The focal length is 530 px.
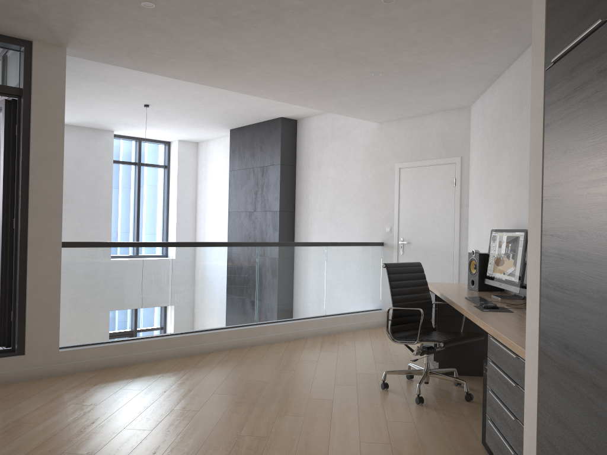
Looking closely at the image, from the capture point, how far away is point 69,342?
14.6 ft

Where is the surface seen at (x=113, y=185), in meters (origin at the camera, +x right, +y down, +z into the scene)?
(-3.71, -0.82, 10.26)

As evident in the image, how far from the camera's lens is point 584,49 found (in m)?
1.74

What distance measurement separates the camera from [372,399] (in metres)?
3.89

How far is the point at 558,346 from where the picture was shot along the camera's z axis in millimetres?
1901

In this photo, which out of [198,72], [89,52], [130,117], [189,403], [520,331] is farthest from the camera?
[130,117]

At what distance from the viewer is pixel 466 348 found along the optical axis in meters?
4.59

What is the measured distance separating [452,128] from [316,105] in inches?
64.3

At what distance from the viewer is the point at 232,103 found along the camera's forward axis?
7398mm

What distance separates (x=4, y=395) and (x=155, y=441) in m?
1.50

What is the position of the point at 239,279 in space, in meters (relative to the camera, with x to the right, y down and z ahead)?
(-0.68, 0.55, 5.55)

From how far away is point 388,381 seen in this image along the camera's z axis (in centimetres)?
437

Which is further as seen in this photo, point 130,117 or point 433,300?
point 130,117

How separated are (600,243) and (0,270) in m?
4.26

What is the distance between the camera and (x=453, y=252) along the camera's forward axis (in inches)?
242

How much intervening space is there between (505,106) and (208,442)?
368 centimetres

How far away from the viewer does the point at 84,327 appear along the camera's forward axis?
4538 millimetres

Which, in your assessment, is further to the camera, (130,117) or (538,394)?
(130,117)

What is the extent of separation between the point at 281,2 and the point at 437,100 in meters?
2.90

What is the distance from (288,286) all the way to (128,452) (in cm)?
325

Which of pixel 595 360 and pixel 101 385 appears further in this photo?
pixel 101 385

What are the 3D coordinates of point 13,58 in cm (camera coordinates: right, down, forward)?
(-233, -136, 422)

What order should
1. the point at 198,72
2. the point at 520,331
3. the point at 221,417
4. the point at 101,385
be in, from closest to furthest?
the point at 520,331
the point at 221,417
the point at 101,385
the point at 198,72
